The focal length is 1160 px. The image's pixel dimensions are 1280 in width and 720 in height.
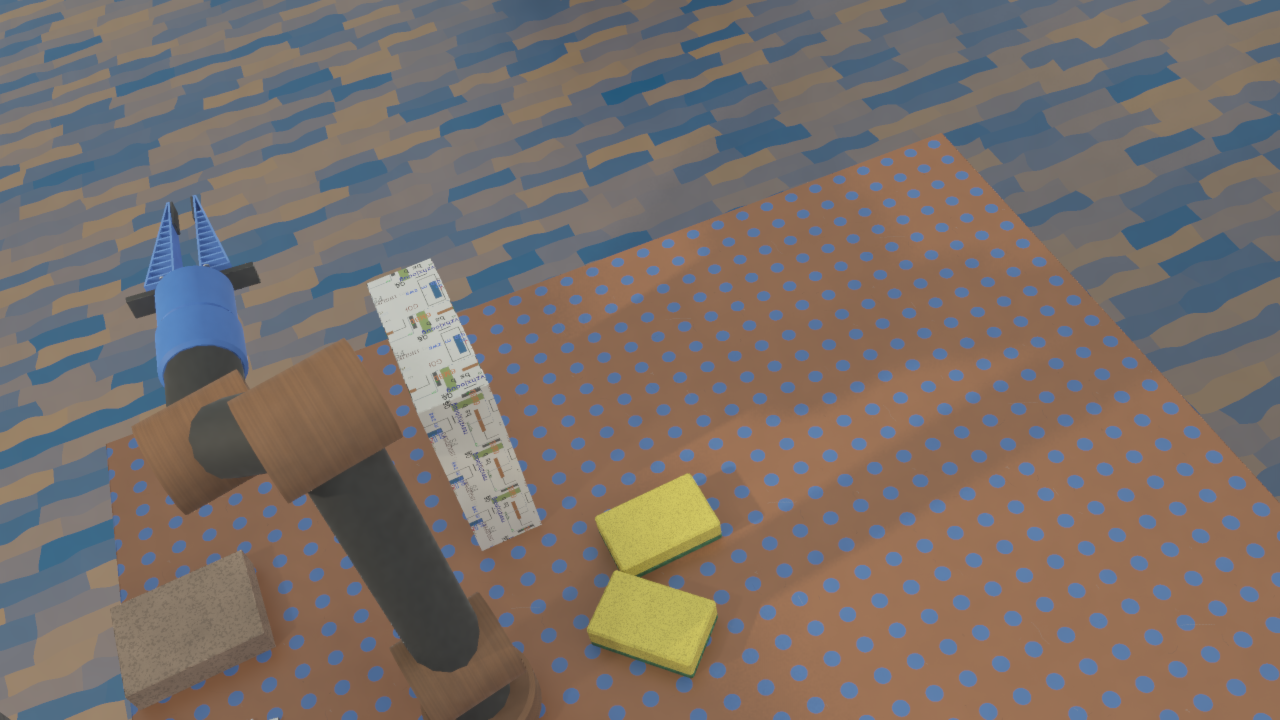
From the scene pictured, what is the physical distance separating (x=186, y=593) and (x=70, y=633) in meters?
1.088

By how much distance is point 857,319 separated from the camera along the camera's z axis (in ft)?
3.866

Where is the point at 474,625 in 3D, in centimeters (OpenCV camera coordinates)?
(-12.3, 19.7, 86.2)

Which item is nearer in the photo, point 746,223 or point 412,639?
point 412,639

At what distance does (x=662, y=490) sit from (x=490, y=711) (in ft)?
0.818

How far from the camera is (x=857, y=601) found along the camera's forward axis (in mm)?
984

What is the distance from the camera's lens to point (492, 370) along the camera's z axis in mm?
1200

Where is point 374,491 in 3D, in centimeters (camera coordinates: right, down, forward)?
(-16.8, 8.3, 73.4)

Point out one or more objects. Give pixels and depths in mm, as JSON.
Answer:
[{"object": "box", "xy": [454, 403], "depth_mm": 910}]

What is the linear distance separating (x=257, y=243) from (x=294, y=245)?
0.088 meters

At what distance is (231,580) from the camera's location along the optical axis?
3.432ft

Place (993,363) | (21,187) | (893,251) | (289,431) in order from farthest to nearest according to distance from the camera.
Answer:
(21,187)
(893,251)
(993,363)
(289,431)

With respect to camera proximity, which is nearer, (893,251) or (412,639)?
(412,639)

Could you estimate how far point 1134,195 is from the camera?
225.7cm

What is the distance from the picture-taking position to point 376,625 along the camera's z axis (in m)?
1.031

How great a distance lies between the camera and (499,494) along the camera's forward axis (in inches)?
39.97

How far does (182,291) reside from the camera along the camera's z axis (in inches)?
34.66

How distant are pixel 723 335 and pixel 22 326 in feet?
6.117
